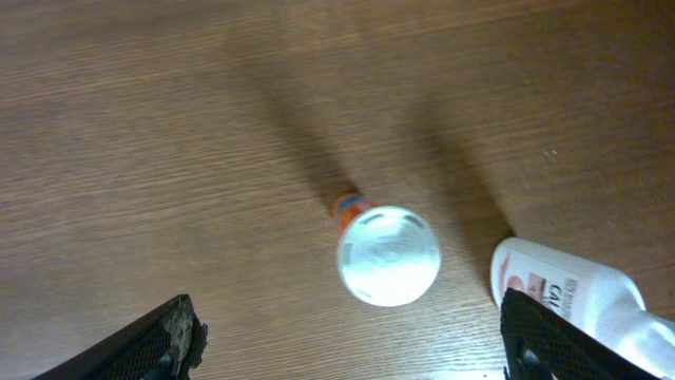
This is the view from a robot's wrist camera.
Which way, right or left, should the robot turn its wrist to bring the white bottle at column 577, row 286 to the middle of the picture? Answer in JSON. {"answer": "right"}
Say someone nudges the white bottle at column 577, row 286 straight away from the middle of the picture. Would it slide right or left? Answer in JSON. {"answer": "right"}
